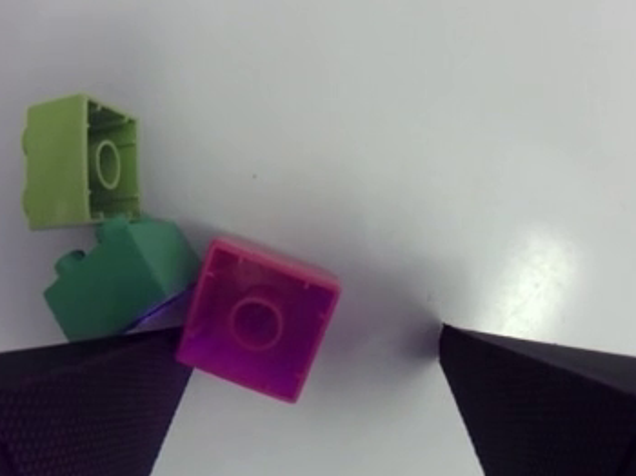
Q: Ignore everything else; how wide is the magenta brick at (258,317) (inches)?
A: 1.3 inches
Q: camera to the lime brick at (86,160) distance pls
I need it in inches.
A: 3.3 inches
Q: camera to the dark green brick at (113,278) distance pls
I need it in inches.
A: 3.3 inches
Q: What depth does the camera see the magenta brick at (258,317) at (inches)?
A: 3.8 inches
